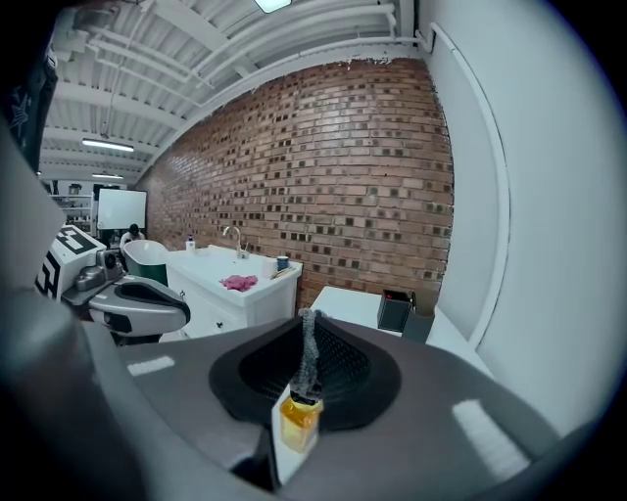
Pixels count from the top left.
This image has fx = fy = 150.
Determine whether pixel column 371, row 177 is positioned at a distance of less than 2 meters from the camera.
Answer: yes
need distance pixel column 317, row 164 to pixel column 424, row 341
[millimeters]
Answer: 987 millimeters
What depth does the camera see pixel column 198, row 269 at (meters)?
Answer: 0.726 meters
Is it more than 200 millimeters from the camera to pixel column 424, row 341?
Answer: yes
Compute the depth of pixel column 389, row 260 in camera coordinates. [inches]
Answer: 29.2 inches
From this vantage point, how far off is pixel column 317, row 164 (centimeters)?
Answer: 84.1 centimeters
